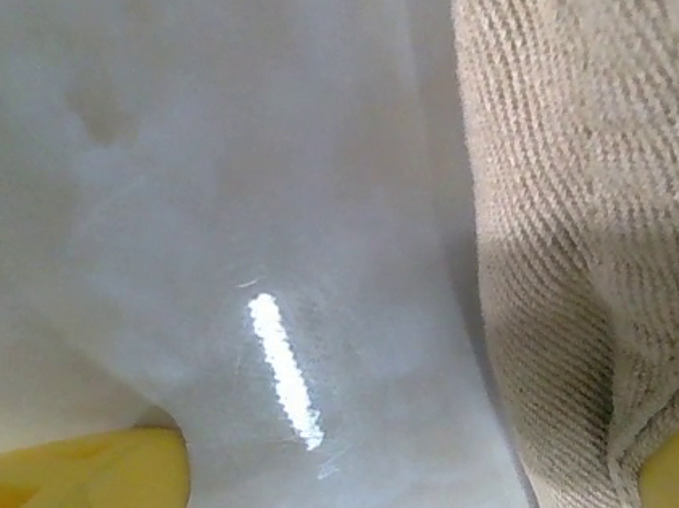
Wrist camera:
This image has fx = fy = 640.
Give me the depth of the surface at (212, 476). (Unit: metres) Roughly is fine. 0.10 m
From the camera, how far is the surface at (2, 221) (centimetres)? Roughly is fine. 7 cm
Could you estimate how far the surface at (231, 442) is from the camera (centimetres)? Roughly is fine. 10 cm
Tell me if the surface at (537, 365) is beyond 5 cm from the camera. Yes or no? yes
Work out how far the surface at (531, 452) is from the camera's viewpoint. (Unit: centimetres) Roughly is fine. 10 cm
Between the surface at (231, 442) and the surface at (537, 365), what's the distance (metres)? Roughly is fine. 0.05 m
